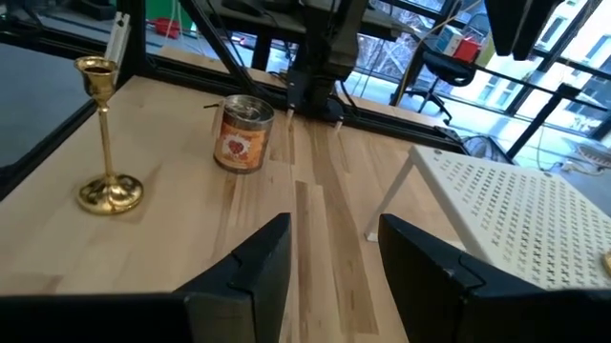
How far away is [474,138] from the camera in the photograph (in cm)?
312.1

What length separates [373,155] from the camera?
0.621 m

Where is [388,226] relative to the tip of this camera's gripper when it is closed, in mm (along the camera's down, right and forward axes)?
(-2, 13, -14)

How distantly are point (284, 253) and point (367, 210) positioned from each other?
40.6 centimetres

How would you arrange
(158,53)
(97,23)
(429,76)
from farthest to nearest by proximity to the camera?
(429,76)
(97,23)
(158,53)

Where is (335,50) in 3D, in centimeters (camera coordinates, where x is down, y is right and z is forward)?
(-22.3, 4.4, 57.0)

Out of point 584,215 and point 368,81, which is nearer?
point 584,215

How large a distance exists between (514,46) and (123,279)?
45.1cm

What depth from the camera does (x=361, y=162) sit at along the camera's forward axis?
588 mm

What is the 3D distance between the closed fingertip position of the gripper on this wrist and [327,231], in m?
0.318

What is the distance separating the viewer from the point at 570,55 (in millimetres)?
3827

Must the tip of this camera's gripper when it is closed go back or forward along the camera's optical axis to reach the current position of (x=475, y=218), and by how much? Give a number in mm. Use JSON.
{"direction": "forward", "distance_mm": 158}

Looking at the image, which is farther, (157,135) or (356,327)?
(157,135)

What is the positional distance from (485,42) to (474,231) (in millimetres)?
2375

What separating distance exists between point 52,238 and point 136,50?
0.394m

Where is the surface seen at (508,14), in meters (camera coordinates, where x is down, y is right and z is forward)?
(-0.139, 0.174, 0.271)

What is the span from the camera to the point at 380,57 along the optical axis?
10.935ft

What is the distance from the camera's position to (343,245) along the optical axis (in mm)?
409

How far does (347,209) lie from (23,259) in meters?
0.370

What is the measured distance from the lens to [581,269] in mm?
255

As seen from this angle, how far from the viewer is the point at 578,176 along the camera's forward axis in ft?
10.633

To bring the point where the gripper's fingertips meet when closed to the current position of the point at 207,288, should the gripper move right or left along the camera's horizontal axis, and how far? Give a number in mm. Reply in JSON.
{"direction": "left", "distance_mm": 30}

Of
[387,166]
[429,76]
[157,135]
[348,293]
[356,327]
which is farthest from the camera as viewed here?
[429,76]

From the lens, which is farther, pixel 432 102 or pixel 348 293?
pixel 432 102

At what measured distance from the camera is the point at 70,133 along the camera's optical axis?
420mm

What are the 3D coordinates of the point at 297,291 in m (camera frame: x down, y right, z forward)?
(0.131, -0.016, 0.337)

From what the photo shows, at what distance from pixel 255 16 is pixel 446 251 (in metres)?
1.025
